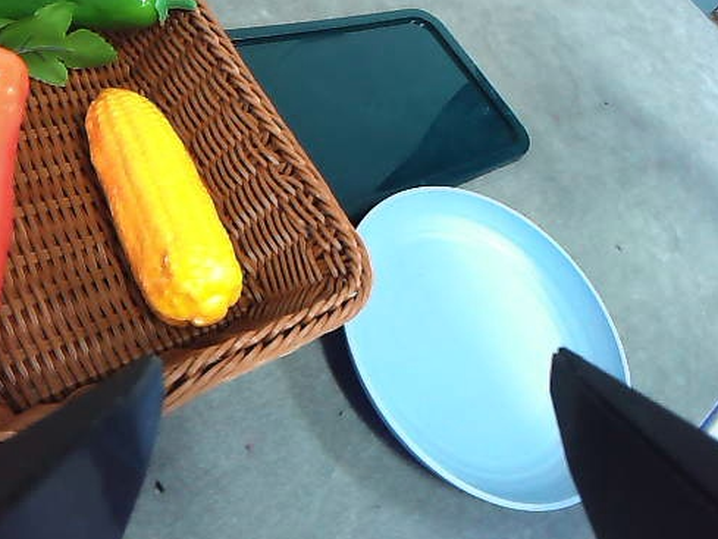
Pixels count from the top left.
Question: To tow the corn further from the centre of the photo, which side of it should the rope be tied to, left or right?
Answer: left

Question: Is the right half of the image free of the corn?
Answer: yes

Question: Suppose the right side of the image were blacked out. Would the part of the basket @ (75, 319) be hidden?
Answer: no

